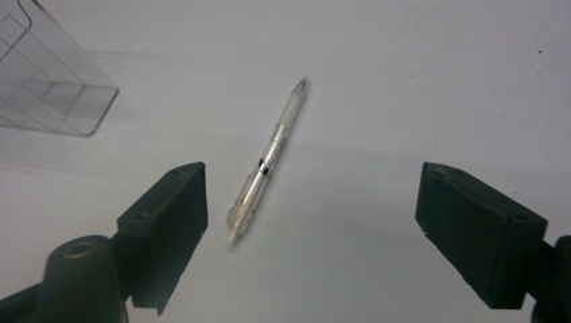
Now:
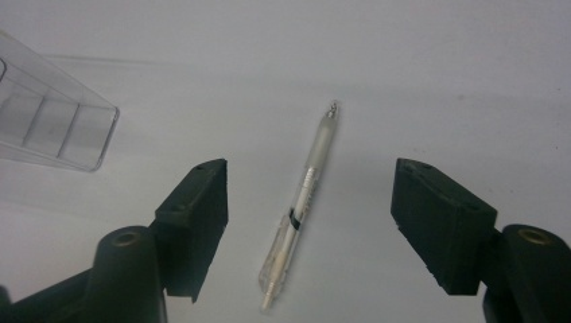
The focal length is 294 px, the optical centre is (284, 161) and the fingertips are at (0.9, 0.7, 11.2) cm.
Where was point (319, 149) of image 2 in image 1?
[289, 111]
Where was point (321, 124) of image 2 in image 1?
[292, 93]
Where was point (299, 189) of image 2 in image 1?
[270, 143]
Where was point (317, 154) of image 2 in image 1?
[287, 114]
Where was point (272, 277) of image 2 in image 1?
[239, 215]
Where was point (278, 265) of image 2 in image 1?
[245, 205]
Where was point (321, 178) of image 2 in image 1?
[290, 136]
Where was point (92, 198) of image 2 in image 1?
[83, 158]
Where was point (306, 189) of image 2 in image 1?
[276, 142]
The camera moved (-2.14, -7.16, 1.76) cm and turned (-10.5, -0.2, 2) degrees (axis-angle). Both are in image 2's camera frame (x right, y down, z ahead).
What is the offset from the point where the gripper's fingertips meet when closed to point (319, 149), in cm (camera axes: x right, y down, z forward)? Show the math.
In image 1: (289, 111)
Lens distortion: small
Without the rotation = (289, 111) rotated by (10.5, 0.2, -2) degrees = (287, 53)
Shift in y = 53 − 149 = -96 px
Pixels from centre = 53 − 161 = -108 px
Depth = (focal length × move down − pixels from centre × move ahead) ÷ shift = (294 × (-7.16) − (-108) × 1.76) ÷ (-96) = (-2105.04 − (-190.08)) ÷ (-96) = -1914.96 ÷ (-96) = 19.9 cm
Right of the camera = (x − centre x) × depth ÷ focal length = (319 − 284) × 19.9 ÷ 294 = 2.4 cm
Down from the camera = (y − centre y) × depth ÷ focal length = (149 − 161) × 19.9 ÷ 294 = -0.8 cm
Offset = (right, down, depth) − fingertips = (2.4, -0.8, 19.9) − (0.9, 0.7, 11.2) = (1.5, -1.5, 8.7) cm
Between the fingers? no
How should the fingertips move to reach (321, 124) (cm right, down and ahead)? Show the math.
In image 1: (292, 93)
Lens distortion: small
Without the rotation = (292, 93) rotated by (10.5, 0.2, -2) degrees = (290, 33)
Shift in y = 33 − 124 = -91 px
Pixels from centre = 33 − 161 = -128 px
Depth = (focal length × move down − pixels from centre × move ahead) ÷ shift = (294 × (-7.16) − (-128) × 1.76) ÷ (-91) = (-2105.04 − (-225.28)) ÷ (-91) = -1879.76 ÷ (-91) = 20.7 cm
Right of the camera = (x − centre x) × depth ÷ focal length = (321 − 284) × 20.7 ÷ 294 = 2.6 cm
Down from the camera = (y − centre y) × depth ÷ focal length = (124 − 161) × 20.7 ÷ 294 = -2.6 cm
Offset = (right, down, depth) − fingertips = (2.6, -2.6, 20.7) − (0.9, 0.7, 11.2) = (1.7, -3.3, 9.5) cm
Between the fingers? no
